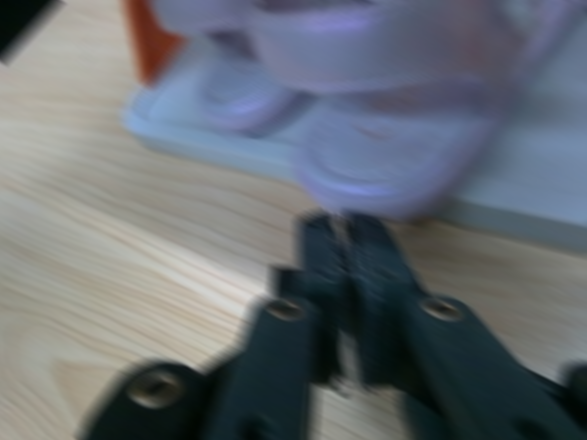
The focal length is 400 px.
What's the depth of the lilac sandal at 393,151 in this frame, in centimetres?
13

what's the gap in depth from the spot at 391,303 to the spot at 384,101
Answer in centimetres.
7

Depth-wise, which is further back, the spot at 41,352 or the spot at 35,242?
spot at 35,242

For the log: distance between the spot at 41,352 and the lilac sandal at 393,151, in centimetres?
16

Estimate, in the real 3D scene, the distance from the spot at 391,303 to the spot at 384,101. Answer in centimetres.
9

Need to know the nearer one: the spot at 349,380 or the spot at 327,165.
spot at 349,380

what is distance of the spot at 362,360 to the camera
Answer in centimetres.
8

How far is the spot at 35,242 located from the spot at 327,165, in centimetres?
17

